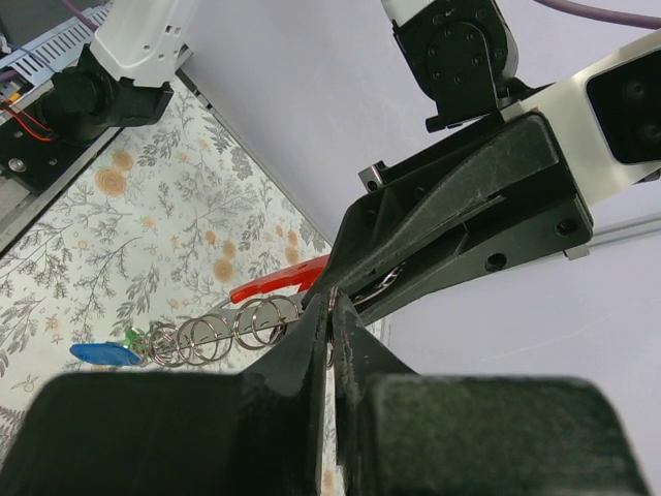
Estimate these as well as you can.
What depth does the camera see point 208,158 at, in inches? Format: JSON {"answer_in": 26.5}
Can you tell me which is farther away, point 58,30 or point 21,397? Format: JSON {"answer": "point 58,30"}
Quick one: point 117,55 or point 183,187, which is farther out from the camera? Format: JSON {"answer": "point 183,187"}
Where along the depth axis is point 164,476, counting from the camera, in inches? Format: JSON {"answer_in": 1.2}
